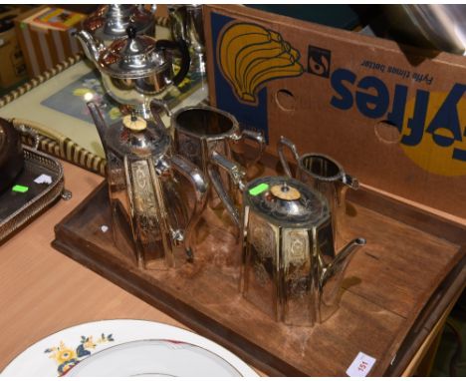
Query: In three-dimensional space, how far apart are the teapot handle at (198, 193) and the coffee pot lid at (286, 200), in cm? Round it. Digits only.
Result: 12
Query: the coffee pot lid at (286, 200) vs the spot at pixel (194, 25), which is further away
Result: spot at pixel (194, 25)
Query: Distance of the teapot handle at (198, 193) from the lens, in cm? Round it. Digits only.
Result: 114
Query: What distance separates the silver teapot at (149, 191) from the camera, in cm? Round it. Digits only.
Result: 120
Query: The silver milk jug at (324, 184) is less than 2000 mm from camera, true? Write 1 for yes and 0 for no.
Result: 1
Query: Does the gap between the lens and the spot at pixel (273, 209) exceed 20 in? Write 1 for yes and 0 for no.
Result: 1
